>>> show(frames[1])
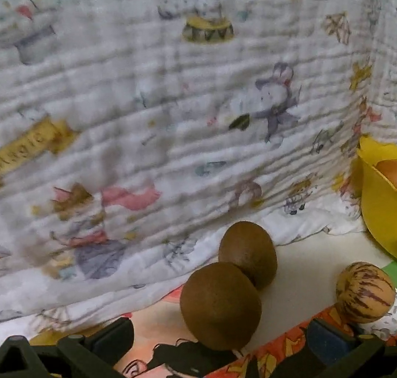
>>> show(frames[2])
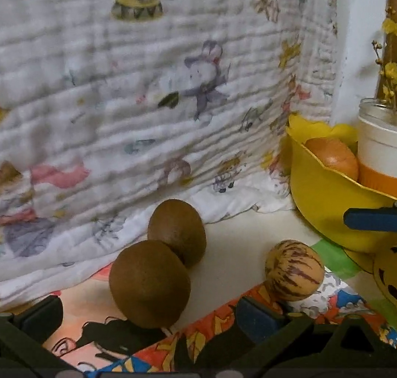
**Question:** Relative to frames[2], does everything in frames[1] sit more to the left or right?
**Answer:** Right.

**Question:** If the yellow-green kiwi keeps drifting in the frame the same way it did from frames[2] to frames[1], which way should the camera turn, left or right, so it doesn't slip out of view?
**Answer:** Right.

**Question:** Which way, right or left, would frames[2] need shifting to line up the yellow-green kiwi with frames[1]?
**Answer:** Right.

